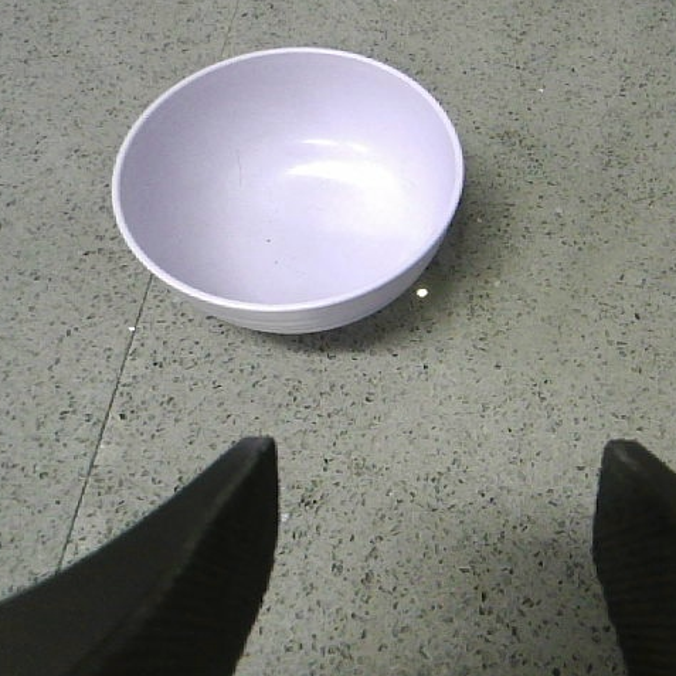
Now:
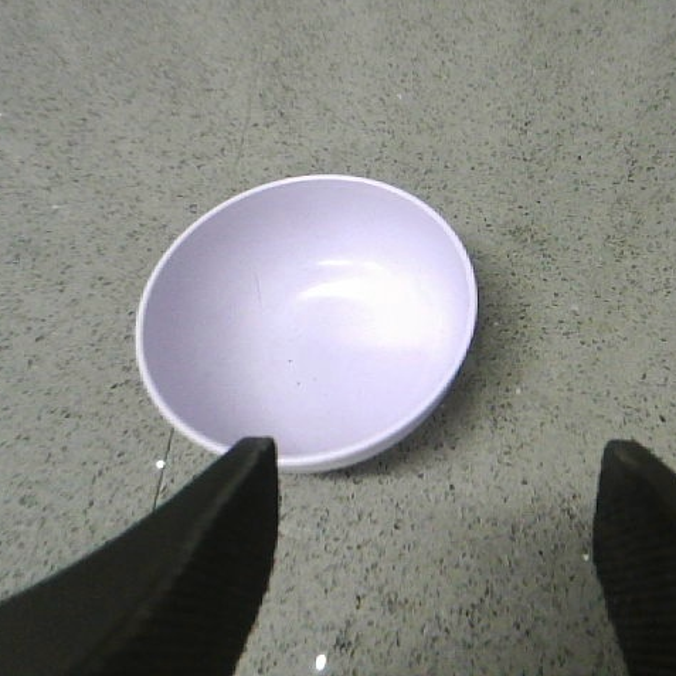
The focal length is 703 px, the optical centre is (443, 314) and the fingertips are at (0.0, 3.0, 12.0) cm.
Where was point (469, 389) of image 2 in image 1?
[448, 278]
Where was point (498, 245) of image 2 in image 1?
[485, 147]
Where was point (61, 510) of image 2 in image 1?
[26, 366]
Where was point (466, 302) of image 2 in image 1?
[452, 191]
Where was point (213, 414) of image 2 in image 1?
[189, 279]
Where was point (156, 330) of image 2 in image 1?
[133, 194]
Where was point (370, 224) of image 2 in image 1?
[360, 105]
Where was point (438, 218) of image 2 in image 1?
[435, 104]
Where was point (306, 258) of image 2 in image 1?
[293, 136]
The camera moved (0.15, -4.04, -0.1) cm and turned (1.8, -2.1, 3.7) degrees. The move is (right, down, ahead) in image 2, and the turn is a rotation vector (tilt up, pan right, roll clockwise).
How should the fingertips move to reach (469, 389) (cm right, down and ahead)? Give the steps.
Match in image 1: (448, 278)
Lens distortion: small
With the camera's turn undone = (448, 278) rotated by (-1.8, 2.1, -3.7) degrees = (472, 299)
Disparity in y = 299 − 389 = -90 px
Pixels from centre = 299 − 314 = -15 px
Depth = (focal length × move down − pixels from centre × move ahead) / disparity = (703 × (-4.04) − (-15) × (-0.1)) / (-90) = (-2840.12 − 1.5) / (-90) = -2841.62 / (-90) = 31.6 cm
Right of the camera = (x − centre x) × depth / focal length = (469 − 443) × 31.6 / 703 = 1.2 cm
Down from the camera = (y − centre y) × depth / focal length = (389 − 314) × 31.6 / 703 = 3.4 cm
Offset = (right, down, depth) − fingertips = (1.2, 3.4, 31.6) − (0.0, 3.0, 12.0) = (1.2, 0.4, 19.6) cm
Between the fingers? no
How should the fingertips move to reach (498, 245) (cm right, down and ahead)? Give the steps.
Match in image 1: (485, 147)
Lens distortion: small
With the camera's turn undone = (485, 147) rotated by (-1.8, 2.1, -3.7) degrees = (500, 167)
Disparity in y = 167 − 245 = -78 px
Pixels from centre = 167 − 314 = -147 px
Depth = (focal length × move down − pixels from centre × move ahead) / disparity = (703 × (-4.04) − (-147) × (-0.1)) / (-78) = (-2840.12 − 14.7) / (-78) = -2854.82 / (-78) = 36.6 cm
Right of the camera = (x − centre x) × depth / focal length = (498 − 443) × 36.6 / 703 = 2.9 cm
Down from the camera = (y − centre y) × depth / focal length = (245 − 314) × 36.6 / 703 = -3.6 cm
Offset = (right, down, depth) − fingertips = (2.9, -3.6, 36.6) − (0.0, 3.0, 12.0) = (2.9, -6.6, 24.6) cm
Between the fingers? no
